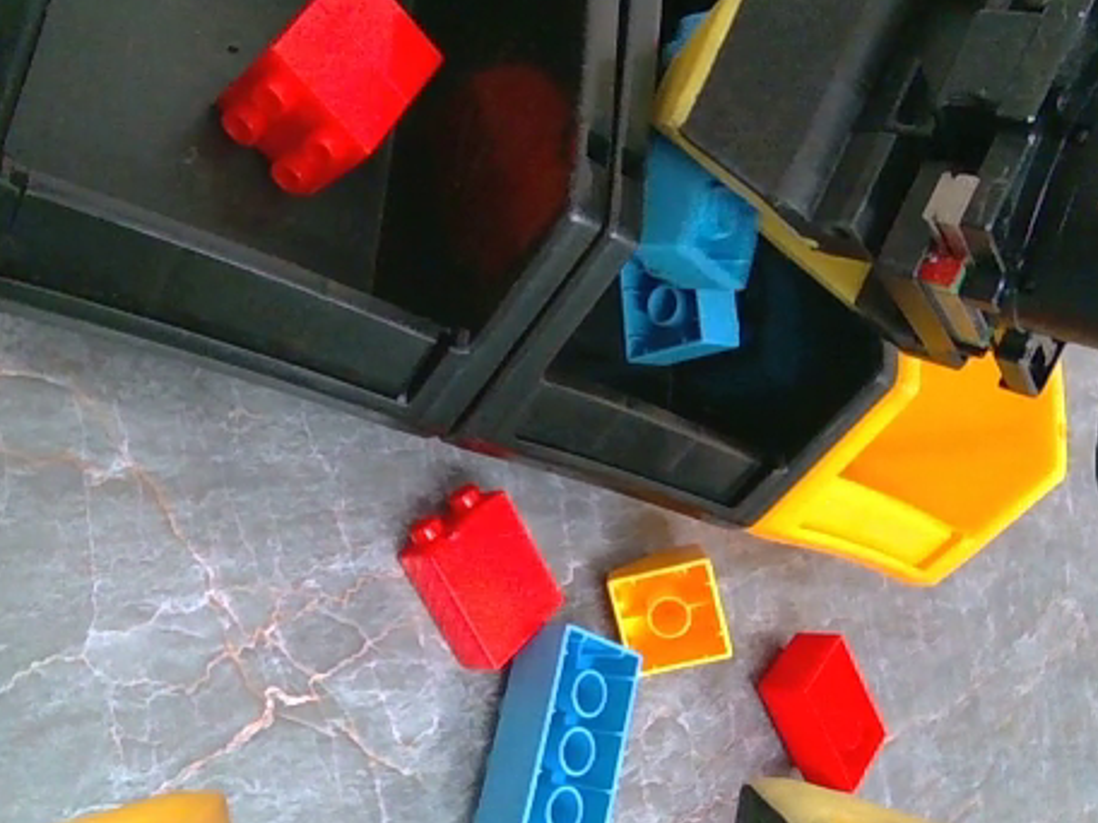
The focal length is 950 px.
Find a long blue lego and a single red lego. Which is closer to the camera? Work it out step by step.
Long blue lego: at (559, 747), depth ≈ 25.5 cm
Single red lego: at (328, 75), depth ≈ 21.5 cm
Compare the depths: 21.5 < 25.5
Answer: single red lego
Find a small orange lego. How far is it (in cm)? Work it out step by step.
Position in the image: (670, 612)
Endpoints: (654, 557), (681, 667)
Apparent size = √((681 - 654)² + (667 - 557)²) = 113 px
Actual size ≈ 3.5 cm
Depth = focal length × actual size / apparent size = 950 × 3.5 / 113 = 29.4 cm
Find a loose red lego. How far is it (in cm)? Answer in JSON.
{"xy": [482, 576], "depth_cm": 25.3}
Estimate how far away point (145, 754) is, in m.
0.209
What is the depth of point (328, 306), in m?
0.198
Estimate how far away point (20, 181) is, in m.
0.157
